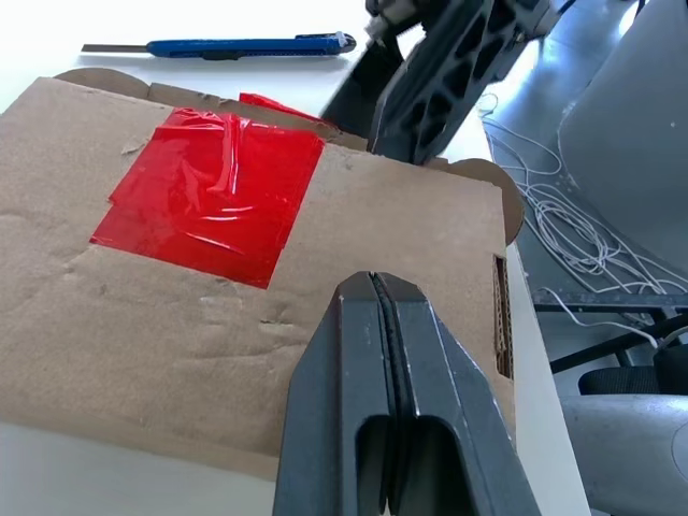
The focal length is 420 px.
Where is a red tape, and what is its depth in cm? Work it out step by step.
Pixel: (210, 192)
Edges: (130, 168), (297, 213)
Size in the image = √((297 - 130)² + (213 - 168)²) = 173 px
True size ≈ 5.0 cm
Depth = focal length · true size / size in the image = 420 · 5.0 / 173 = 12.1 cm
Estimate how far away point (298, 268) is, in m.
0.108
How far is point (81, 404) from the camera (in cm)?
8.0
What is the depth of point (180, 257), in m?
0.106
